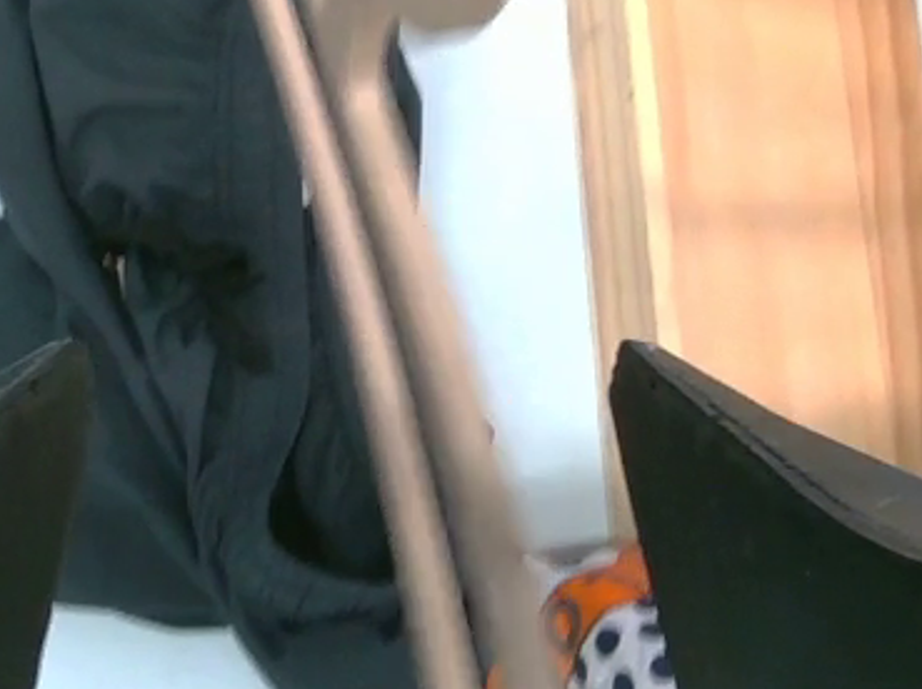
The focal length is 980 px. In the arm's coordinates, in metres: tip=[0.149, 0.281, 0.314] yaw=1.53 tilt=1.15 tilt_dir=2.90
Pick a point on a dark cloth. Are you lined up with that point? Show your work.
Dark cloth: pixel (111, 88)
Where the gripper would land if lowered straight down: (68, 431)
Gap right in the picture ≈ 0.000 m
Gap up in the picture ≈ 0.136 m
Picture right, in the arm's axes = (cos(yaw), sin(yaw)) = (cos(1.53), sin(1.53)) = (0.041, 0.999)
Picture up, in the arm's axes = (-sin(yaw), cos(yaw)) = (-0.999, 0.041)
Move = gap right * picture right + gap up * picture up = 0.000 * (0.041, 0.999) + 0.136 * (-0.999, 0.041) = (-0.136, 0.006) m
Target = tip + move = (0.149, 0.281) + (-0.136, 0.006) = (0.013, 0.287) m
Distance to move = sqrt((-0.136)^2 + 0.006^2) = 0.136 m
Lined up (within 0.02 m)? 0.136 >= 0.02, so no
